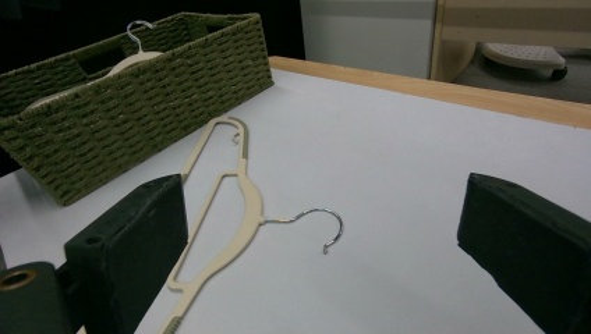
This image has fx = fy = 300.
camera range to the surface at (308, 251): 10.5 inches
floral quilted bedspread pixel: no floral quilted bedspread in view
the green woven basket at (141, 105) observed depth: 15.9 inches
range to the surface at (91, 135): 14.7 inches
